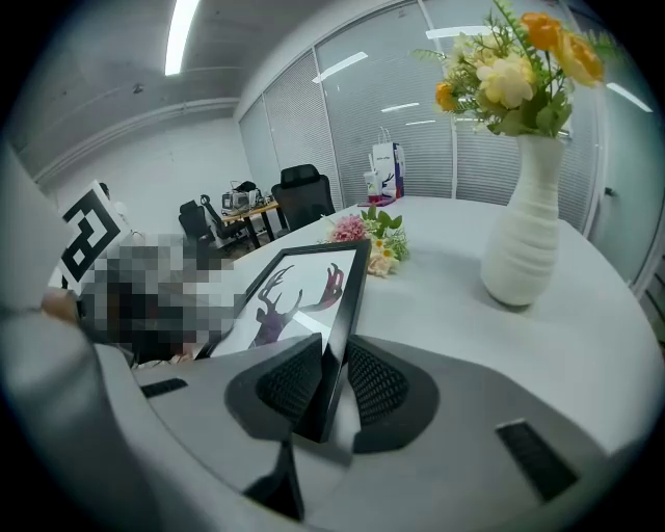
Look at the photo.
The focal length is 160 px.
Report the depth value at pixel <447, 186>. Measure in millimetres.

around 929 millimetres

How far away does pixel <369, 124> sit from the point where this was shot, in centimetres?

around 104.9 centimetres

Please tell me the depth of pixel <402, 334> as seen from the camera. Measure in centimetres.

around 15.7 centimetres

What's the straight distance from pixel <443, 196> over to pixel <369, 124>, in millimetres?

around 846 millimetres

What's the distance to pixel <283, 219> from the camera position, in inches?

around 73.6 inches

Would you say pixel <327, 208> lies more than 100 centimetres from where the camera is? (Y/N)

Y

